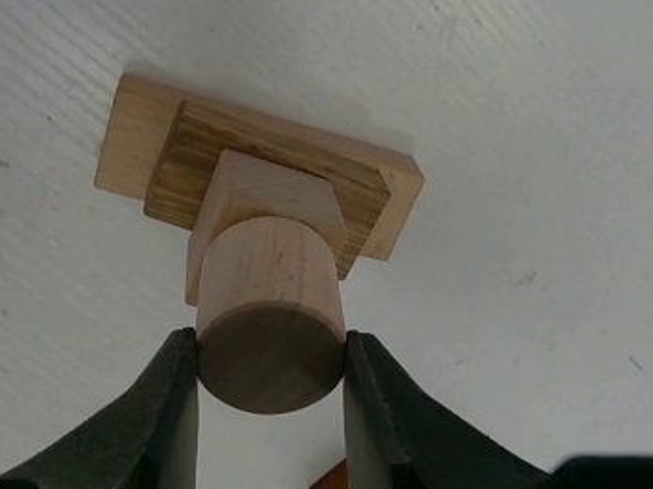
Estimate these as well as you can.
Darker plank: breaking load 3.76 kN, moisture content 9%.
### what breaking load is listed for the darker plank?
The darker plank's listed breaking load is 3.76 kN.

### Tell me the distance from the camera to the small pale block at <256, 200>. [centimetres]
Somewhere near 16.6 centimetres.

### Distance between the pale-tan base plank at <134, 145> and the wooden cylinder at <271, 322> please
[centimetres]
Around 8.8 centimetres, point to point.

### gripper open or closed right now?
Closed on the cylinder

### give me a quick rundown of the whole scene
A stack of wooden pieces sits on a scuffed white surface: a pale plank, a darker plank across it, a pale block, and a round cylinder on top between two dark gripper fingers. A bit of an orange-brown object pokes in at the bottom edge.

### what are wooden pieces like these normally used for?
Stacking and building

